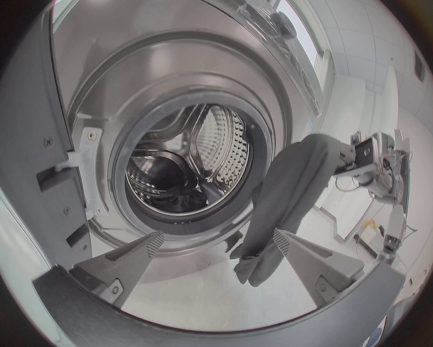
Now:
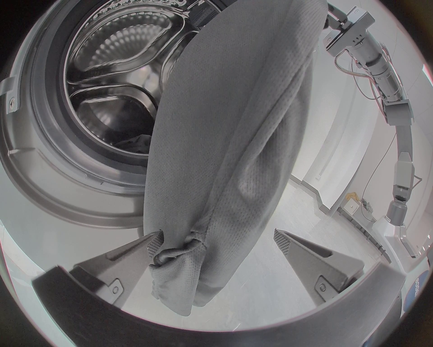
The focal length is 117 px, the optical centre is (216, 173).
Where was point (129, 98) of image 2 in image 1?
[164, 158]
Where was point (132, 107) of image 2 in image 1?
[167, 164]
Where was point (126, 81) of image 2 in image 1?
[162, 147]
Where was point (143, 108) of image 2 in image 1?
[176, 165]
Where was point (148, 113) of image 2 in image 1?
[180, 169]
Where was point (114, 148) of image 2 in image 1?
[163, 214]
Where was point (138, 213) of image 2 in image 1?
[177, 250]
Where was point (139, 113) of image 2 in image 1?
[173, 168]
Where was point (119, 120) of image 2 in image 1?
[156, 172]
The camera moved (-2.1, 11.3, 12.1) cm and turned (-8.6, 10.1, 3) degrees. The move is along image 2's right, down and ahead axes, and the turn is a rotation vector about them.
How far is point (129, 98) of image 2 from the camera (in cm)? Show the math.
Match in image 1: (164, 158)
Lens distortion: too large to triangulate
Depth by eye ≈ 25.8 cm
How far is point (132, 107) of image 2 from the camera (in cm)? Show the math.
Match in image 1: (167, 164)
Lens distortion: too large to triangulate
Depth by eye ≈ 28.2 cm
